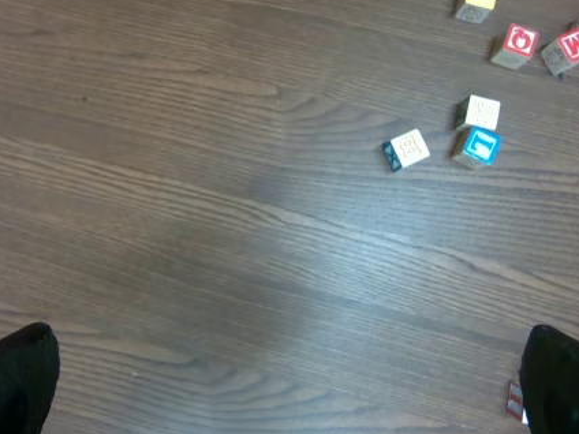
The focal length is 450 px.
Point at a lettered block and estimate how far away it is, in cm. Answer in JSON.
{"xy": [477, 2], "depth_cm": 44.9}
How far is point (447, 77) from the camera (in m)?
0.470
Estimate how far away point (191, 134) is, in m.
0.459
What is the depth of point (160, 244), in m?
0.444
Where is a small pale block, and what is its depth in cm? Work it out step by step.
Position in the image: (404, 150)
Edge pixels: (386, 158), (423, 141)
Span in pixels = sqrt((423 - 386)^2 + (158 - 141)^2) = 41 px
Actual span: about 3.9 cm
Distance from the camera = focal length * actual span / span in pixels = 450 * 3.9 / 41 = 42.8 cm
